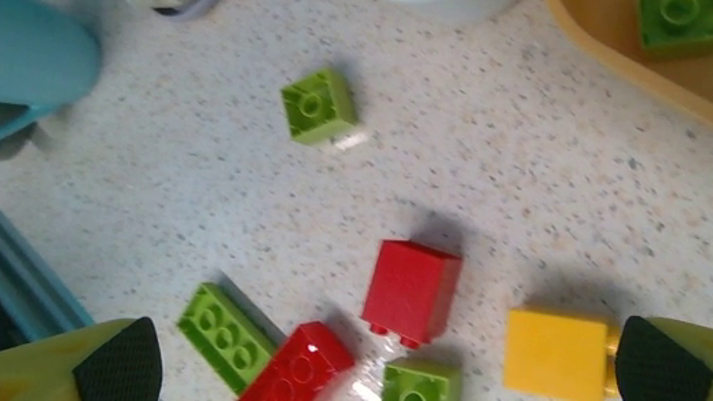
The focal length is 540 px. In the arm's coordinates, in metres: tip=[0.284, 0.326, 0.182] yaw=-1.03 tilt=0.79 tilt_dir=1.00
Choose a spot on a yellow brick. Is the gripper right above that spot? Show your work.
Yellow brick: pixel (559, 353)
Spot straight below the gripper: (540, 297)
Error right in the image ≈ 0.011 m
Error up in the image ≈ -0.020 m
Image right, in the arm's axes = (cos(yaw), sin(yaw)) = (cos(-1.03), sin(-1.03)) = (0.515, -0.857)
Image up, in the arm's axes = (-sin(yaw), cos(yaw)) = (0.857, 0.515)
Move = error right × image right + error up × image up = 0.011 × (0.515, -0.857) + (-0.020) × (0.857, 0.515) = (-0.011, -0.020) m
New position = tip + move = (0.284, 0.326) + (-0.011, -0.020) = (0.273, 0.306) m
Distance to move = √((-0.011)² + (-0.020)²) = 0.023 m
Lined up (within 0.02 m)? 0.023 ≥ 0.02, so no
